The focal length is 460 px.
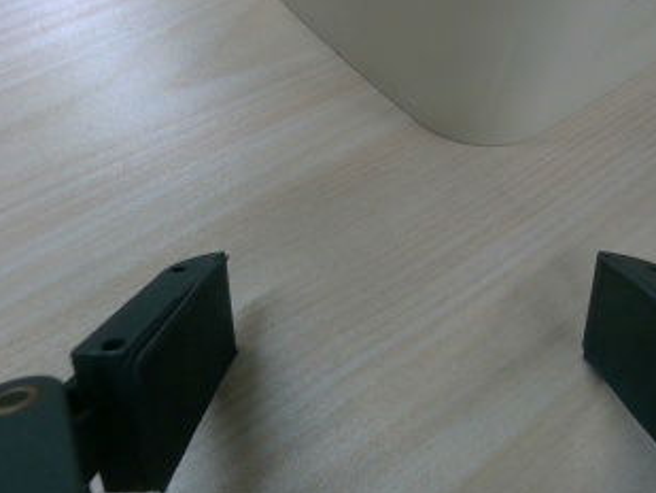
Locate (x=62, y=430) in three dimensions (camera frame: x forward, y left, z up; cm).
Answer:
(5.6, 3.0, -2.1)

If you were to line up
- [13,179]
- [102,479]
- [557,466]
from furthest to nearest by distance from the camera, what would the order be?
[13,179] → [557,466] → [102,479]

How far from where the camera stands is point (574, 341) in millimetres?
101

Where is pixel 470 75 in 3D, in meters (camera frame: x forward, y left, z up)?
(0.109, -0.035, 0.042)

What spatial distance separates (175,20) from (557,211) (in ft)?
0.462

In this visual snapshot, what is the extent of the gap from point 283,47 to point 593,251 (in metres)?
0.115

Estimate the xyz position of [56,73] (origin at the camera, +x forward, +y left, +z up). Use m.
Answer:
(0.155, 0.085, 0.055)

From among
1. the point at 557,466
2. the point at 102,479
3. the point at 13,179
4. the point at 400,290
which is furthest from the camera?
the point at 13,179

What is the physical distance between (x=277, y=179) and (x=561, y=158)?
81 millimetres

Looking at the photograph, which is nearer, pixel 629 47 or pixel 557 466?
pixel 557 466

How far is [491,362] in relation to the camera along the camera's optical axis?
0.100 meters

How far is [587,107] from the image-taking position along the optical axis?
0.134 meters

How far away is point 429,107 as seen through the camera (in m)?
0.126

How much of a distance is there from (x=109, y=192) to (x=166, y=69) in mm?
48

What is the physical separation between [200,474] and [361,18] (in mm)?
119

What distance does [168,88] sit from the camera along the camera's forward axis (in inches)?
5.87

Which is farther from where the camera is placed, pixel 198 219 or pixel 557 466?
pixel 198 219

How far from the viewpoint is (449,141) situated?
13.1cm

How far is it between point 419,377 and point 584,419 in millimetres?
36

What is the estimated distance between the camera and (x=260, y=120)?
5.50 inches

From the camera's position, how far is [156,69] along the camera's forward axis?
6.05 inches

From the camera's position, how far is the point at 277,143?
0.135m

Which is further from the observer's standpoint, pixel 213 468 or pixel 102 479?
pixel 213 468
